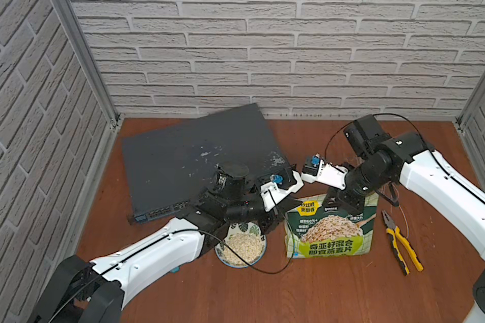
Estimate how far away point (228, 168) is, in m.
0.668
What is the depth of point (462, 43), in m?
1.054
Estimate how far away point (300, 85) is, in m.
1.177
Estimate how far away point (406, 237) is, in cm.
95.7
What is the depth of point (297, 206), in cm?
81.0
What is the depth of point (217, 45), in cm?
106.2
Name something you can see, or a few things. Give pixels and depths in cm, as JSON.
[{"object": "yellow black pliers", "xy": [394, 233], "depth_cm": 95.4}]
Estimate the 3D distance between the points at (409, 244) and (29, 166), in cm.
93.2
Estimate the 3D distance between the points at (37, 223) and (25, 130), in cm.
22.4
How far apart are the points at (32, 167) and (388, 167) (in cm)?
78.4
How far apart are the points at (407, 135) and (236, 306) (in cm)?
54.8
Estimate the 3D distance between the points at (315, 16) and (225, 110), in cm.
43.0
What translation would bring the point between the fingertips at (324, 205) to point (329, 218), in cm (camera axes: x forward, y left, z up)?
2.5, -1.4, -3.5
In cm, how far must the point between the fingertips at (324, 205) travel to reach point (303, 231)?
7.9
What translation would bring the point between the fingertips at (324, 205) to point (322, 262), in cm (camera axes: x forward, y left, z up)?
9.0, -0.8, -15.4
